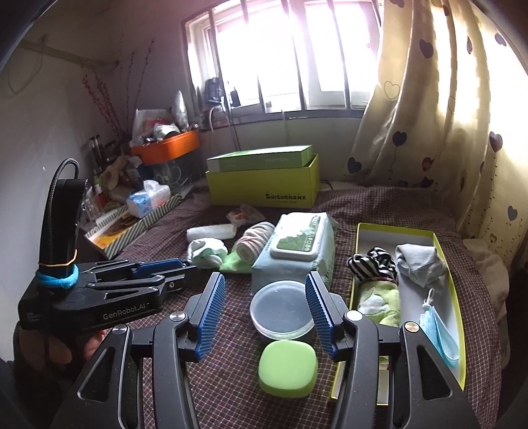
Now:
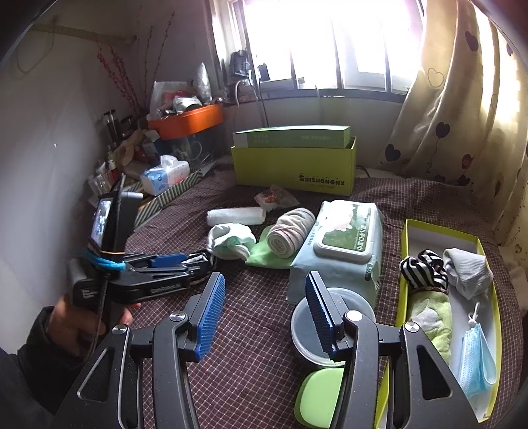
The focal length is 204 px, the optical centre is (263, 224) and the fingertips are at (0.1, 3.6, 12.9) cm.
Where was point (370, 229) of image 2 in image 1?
[317, 234]
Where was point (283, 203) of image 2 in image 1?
[251, 218]
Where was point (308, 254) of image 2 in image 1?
[266, 257]
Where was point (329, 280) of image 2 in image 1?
[283, 276]
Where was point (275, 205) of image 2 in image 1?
[244, 221]
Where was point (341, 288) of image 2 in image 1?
[291, 280]
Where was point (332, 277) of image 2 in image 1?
[284, 273]
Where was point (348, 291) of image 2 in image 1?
[297, 283]
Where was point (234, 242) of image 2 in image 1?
[209, 253]
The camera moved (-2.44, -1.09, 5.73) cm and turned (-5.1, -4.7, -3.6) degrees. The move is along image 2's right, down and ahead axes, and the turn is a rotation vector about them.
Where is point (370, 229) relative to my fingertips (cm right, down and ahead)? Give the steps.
Match in image 1: (317, 234)
Lens distortion: too large to triangulate
Estimated depth ≈ 20.6 cm
Right of the camera ≈ 12.0 cm
Down from the camera ≈ 0.6 cm
Offset = (right, down, depth) - fingertips = (12.0, 0.6, 20.6) - (0.1, 3.6, 12.9) = (11.9, -3.0, 7.7) cm
Would the fingertips close on that exact spot? no
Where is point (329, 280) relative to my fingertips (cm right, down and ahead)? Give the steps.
Match in image 1: (283, 276)
Lens distortion: too large to triangulate
Estimated depth ≈ 18.4 cm
Right of the camera ≈ 6.4 cm
Down from the camera ≈ 5.5 cm
Offset = (right, down, depth) - fingertips = (6.4, 5.5, 18.4) - (0.1, 3.6, 12.9) = (6.3, 1.9, 5.5) cm
Would the fingertips close on that exact spot? no
